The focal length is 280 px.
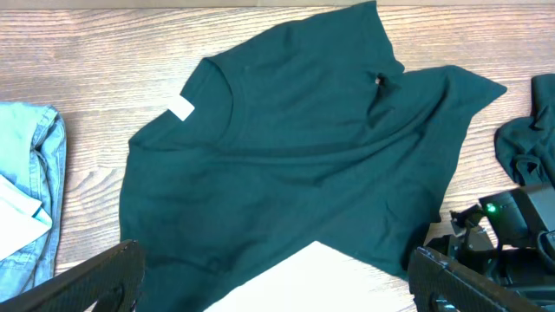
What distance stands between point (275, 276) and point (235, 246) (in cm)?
7.9

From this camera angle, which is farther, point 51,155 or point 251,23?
point 251,23

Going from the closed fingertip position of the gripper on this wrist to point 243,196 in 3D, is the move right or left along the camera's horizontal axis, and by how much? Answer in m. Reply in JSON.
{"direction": "left", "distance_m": 0.055}

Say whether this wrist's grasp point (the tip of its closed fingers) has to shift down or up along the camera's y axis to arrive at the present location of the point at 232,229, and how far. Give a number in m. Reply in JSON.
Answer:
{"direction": "down", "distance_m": 0.075}

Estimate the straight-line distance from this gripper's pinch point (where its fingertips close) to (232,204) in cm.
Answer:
34.7

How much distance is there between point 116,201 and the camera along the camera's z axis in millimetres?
405

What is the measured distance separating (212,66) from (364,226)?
0.36m

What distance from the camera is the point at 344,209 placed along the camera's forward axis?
465mm

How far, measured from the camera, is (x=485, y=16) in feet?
1.94

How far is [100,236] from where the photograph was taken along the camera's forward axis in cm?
39.5

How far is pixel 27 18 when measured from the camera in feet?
1.38

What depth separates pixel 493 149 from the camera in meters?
0.55

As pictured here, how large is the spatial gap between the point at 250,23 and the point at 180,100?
0.18 meters

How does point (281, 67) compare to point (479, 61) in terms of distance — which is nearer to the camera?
point (281, 67)

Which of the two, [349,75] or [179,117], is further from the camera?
[349,75]

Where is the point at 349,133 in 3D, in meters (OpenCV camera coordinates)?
(0.121, -0.042, 0.487)

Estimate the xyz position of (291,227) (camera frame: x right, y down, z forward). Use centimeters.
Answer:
(2.0, 11.0, 44.2)

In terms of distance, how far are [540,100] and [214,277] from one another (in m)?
0.71

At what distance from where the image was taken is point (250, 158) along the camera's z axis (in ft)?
1.47

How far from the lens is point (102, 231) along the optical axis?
0.40 m

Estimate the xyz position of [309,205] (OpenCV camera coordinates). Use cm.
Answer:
(4.8, 7.8, 45.4)

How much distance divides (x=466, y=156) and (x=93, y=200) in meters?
0.64

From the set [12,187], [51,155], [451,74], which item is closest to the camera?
[12,187]

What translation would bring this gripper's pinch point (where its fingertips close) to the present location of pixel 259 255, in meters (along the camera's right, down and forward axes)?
(-0.028, 0.114, 0.329)

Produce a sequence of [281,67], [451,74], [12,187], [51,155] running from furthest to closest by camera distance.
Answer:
[451,74], [281,67], [51,155], [12,187]

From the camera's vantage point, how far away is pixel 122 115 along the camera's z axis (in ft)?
1.39

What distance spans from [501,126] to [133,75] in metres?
0.68
